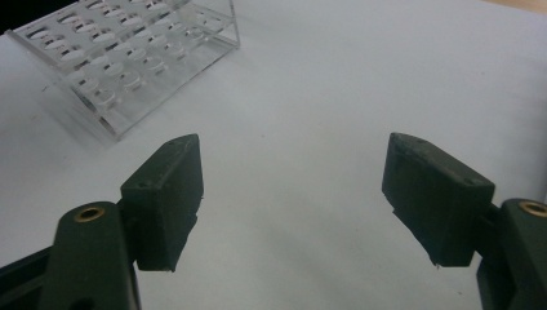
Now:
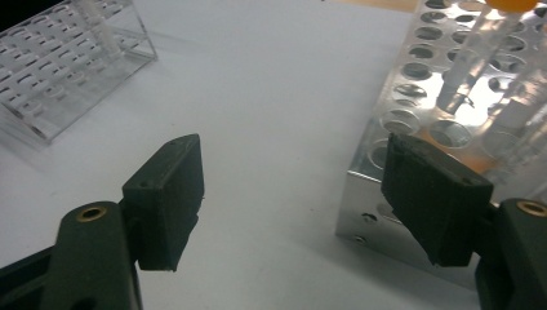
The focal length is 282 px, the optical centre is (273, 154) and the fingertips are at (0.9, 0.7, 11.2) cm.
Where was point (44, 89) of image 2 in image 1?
[117, 75]
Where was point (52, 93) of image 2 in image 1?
[126, 82]
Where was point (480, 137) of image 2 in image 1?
out of view
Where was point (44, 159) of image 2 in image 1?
[112, 156]
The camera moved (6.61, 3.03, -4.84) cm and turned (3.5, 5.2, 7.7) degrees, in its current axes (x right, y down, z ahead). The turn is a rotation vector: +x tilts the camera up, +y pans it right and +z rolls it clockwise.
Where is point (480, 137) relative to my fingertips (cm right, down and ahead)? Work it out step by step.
Match in image 1: out of view, so can't triangulate
Depth by eye ≈ 13.4 cm
Right of the camera ≈ 10.0 cm
Down from the camera ≈ -0.8 cm
Offset = (right, down, depth) − fingertips = (10.0, -0.8, 13.4) − (0.9, 0.7, 11.2) = (9.1, -1.5, 2.2) cm
Between the fingers? no
